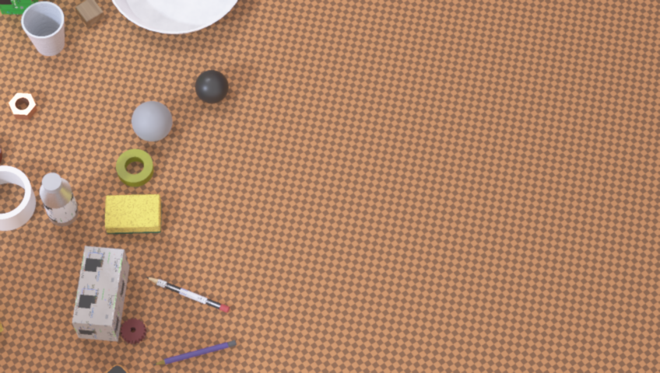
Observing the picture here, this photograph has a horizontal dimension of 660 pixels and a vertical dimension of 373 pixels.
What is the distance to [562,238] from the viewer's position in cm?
255.6

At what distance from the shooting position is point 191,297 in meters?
2.504

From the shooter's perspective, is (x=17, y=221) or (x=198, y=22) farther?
(x=198, y=22)

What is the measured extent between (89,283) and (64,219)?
0.483 ft

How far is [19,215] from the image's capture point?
2.526 metres

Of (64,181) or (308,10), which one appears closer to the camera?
(64,181)

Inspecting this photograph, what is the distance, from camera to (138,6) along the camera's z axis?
107.26 inches

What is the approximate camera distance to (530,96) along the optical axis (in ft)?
8.730

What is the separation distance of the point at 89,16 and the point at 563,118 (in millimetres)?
820

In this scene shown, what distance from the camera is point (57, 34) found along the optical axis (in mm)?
2623

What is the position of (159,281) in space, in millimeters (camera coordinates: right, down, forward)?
(-270, 151, 2512)

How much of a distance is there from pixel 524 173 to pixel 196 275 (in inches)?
22.18

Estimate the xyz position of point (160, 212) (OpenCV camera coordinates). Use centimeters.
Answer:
(-27.4, 4.2, 255.7)

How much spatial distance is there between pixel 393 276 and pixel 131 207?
1.428 feet

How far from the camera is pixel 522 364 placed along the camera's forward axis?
2.469 meters

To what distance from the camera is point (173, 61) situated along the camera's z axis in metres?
2.685

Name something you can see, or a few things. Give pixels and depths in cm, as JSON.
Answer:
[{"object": "box", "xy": [100, 294], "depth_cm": 243.3}, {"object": "pencil", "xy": [190, 294], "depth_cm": 250.3}]
